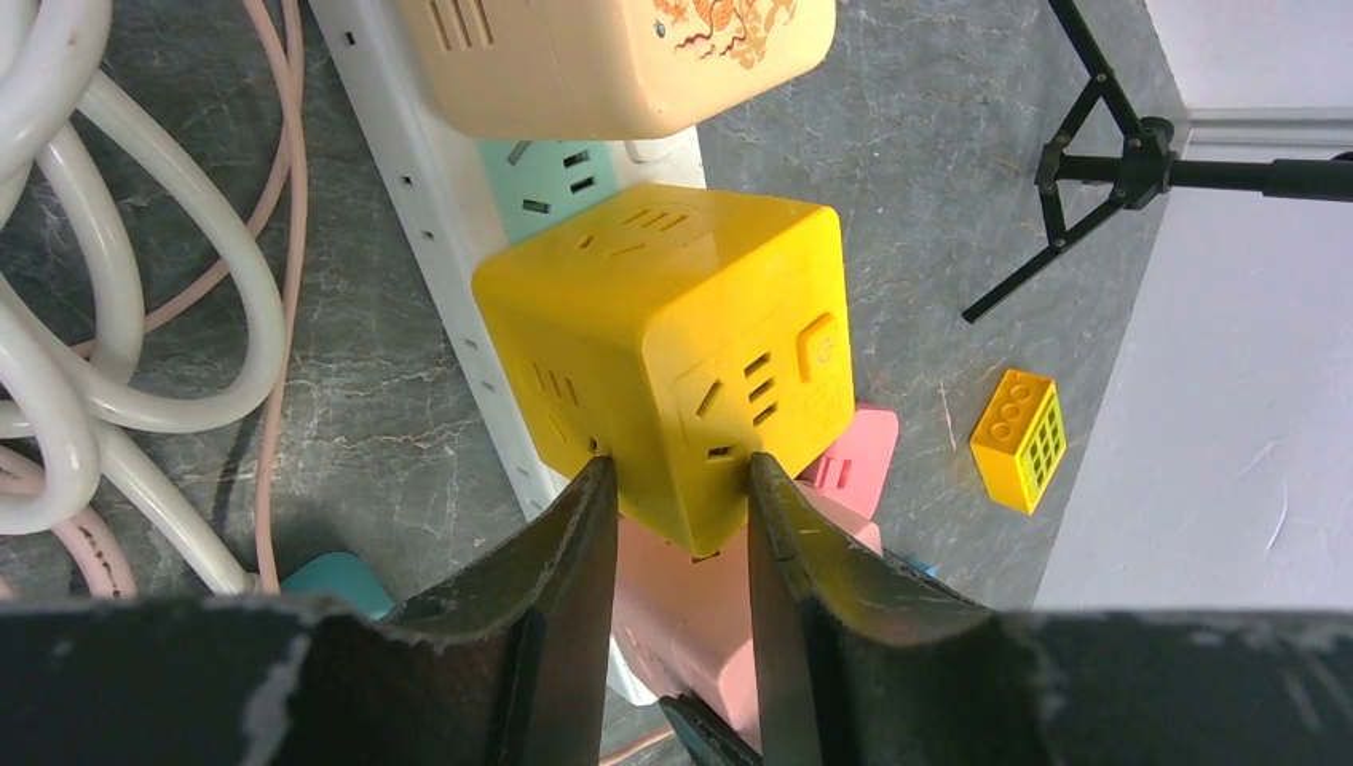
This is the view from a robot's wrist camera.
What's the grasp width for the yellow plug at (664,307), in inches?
3.2 in.
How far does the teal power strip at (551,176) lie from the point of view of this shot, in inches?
6.3 in.
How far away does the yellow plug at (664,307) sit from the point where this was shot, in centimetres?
11.7 cm.
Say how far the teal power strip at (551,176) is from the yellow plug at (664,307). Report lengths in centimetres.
6.2 cm.
